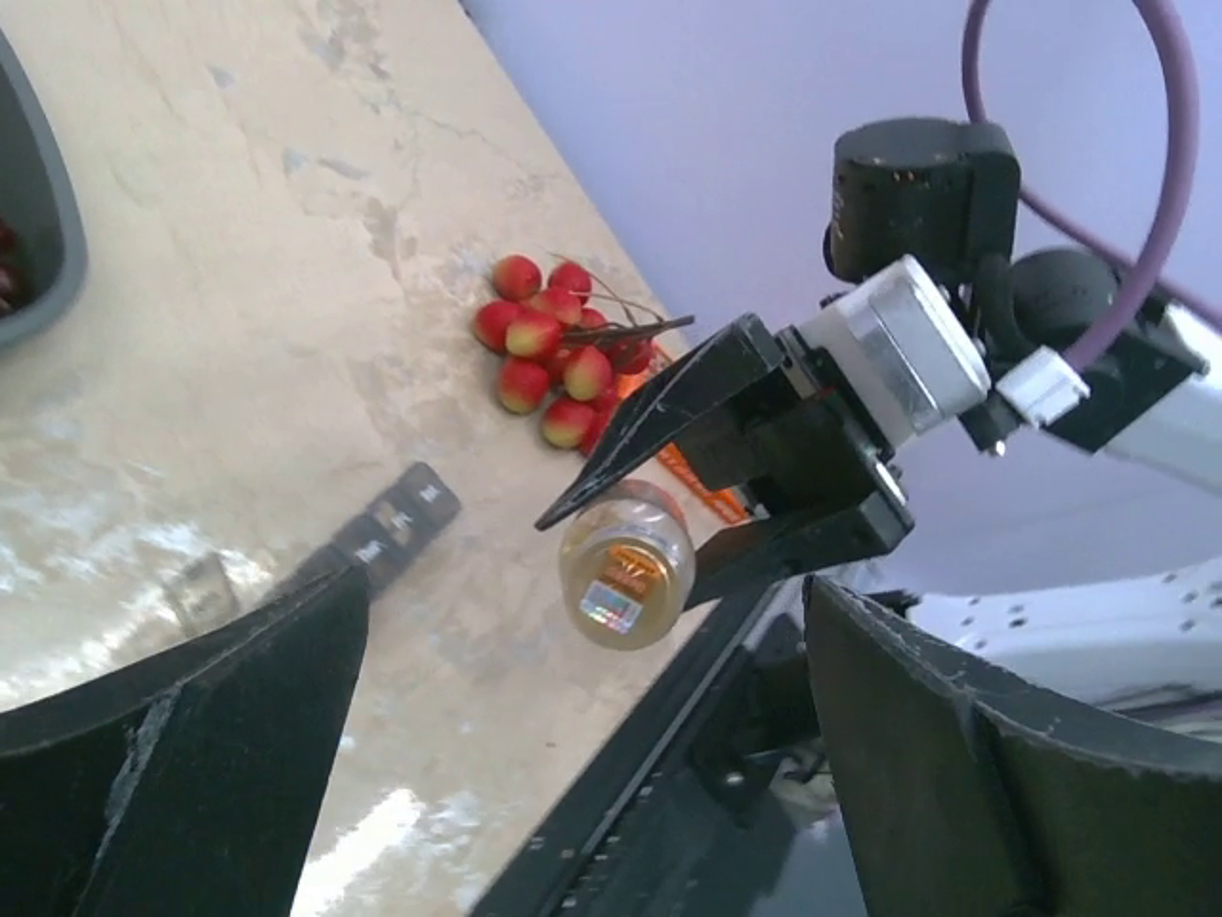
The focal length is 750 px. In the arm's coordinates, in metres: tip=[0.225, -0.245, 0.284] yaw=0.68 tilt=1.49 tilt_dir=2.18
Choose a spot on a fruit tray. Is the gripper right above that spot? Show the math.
Fruit tray: pixel (41, 211)
Going straight down, the gripper lands at: (175, 805)
Error right in the picture: about -0.144 m
Error up in the picture: about 0.223 m
Picture right, in the arm's axes = (cos(yaw), sin(yaw)) = (cos(0.68), sin(0.68)) = (0.778, 0.629)
Picture up, in the arm's axes = (-sin(yaw), cos(yaw)) = (-0.629, 0.778)
Move = error right * picture right + error up * picture up = -0.144 * (0.778, 0.629) + 0.223 * (-0.629, 0.778) = (-0.252, 0.083) m
Target = tip + move = (0.225, -0.245) + (-0.252, 0.083) = (-0.027, -0.162) m
Distance to move = sqrt((-0.252)^2 + 0.083^2) = 0.265 m
Lined up (within 0.02 m)? 0.265 >= 0.02, so no
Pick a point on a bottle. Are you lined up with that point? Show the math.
Bottle: pixel (625, 549)
Going straight down, the gripper lands at: (175, 805)
Error right in the picture: about 0.056 m
Error up in the picture: about 0.051 m
Picture right, in the arm's axes = (cos(yaw), sin(yaw)) = (cos(0.68), sin(0.68)) = (0.778, 0.629)
Picture up, in the arm's axes = (-sin(yaw), cos(yaw)) = (-0.629, 0.778)
Move = error right * picture right + error up * picture up = 0.056 * (0.778, 0.629) + 0.051 * (-0.629, 0.778) = (0.011, 0.075) m
Target = tip + move = (0.225, -0.245) + (0.011, 0.075) = (0.236, -0.170) m
Distance to move = sqrt(0.011^2 + 0.075^2) = 0.076 m
Lined up (within 0.02 m)? 0.076 >= 0.02, so no
